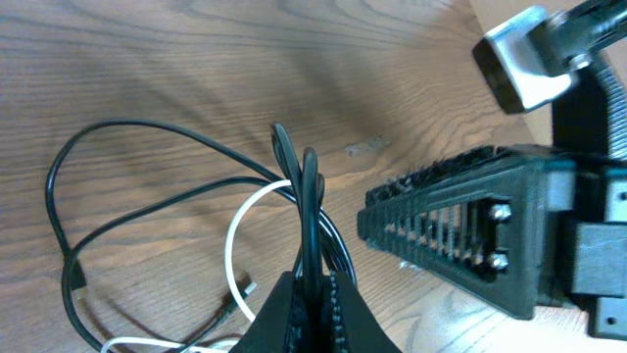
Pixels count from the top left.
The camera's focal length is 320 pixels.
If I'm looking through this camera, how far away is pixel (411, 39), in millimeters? 571 millimeters from the camera.
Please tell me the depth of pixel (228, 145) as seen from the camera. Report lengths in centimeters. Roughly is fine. It's 33 centimeters away.
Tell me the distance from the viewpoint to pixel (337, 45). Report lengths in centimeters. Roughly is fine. Close to 46 centimeters.
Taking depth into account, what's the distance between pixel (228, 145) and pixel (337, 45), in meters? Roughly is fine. ~0.24 meters
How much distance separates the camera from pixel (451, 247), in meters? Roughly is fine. I'd say 0.14 meters.
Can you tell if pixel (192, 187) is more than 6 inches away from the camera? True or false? true
